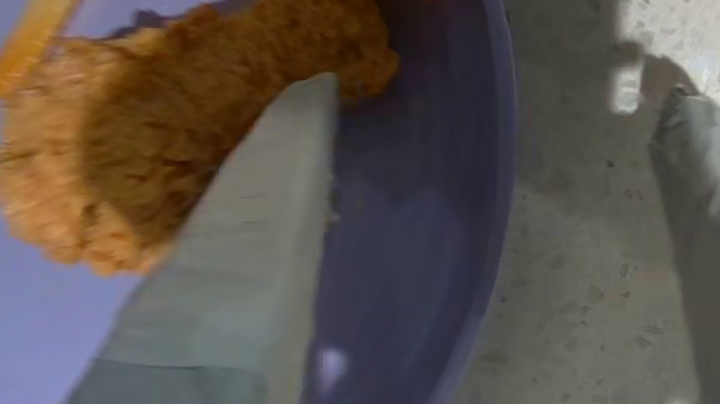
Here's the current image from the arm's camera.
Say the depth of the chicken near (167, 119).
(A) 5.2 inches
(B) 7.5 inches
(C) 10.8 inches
(A) 5.2 inches
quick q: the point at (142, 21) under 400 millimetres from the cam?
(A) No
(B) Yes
(B) Yes
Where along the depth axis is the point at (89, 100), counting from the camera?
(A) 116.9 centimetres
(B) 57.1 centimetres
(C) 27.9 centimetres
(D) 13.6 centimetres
(D) 13.6 centimetres
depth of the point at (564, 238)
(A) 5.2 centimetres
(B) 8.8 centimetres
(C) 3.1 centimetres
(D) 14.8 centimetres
(D) 14.8 centimetres
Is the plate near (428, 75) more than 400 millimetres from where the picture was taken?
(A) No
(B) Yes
(A) No
